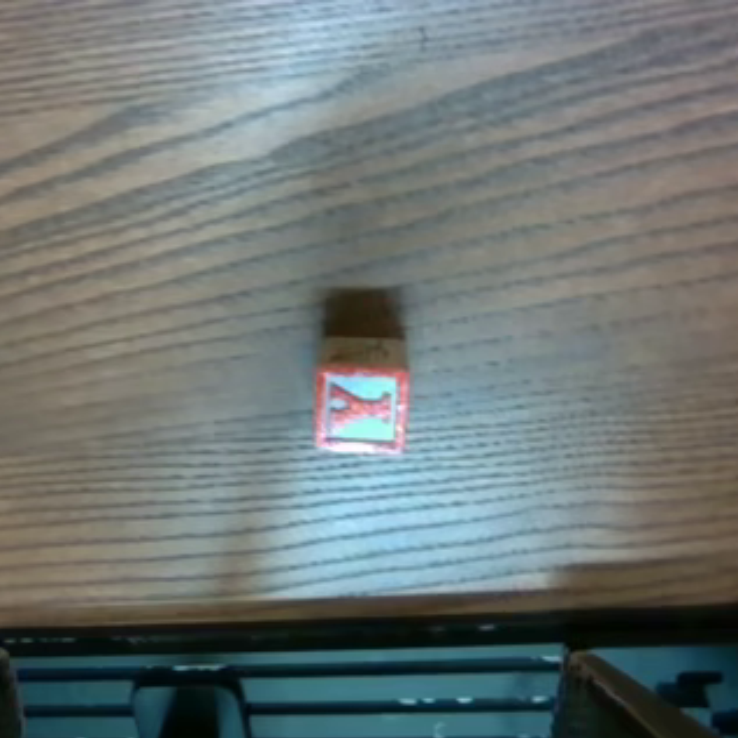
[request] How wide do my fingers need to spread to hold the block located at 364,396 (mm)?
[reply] That'd be about 29 millimeters.
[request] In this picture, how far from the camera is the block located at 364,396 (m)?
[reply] About 0.241 meters.
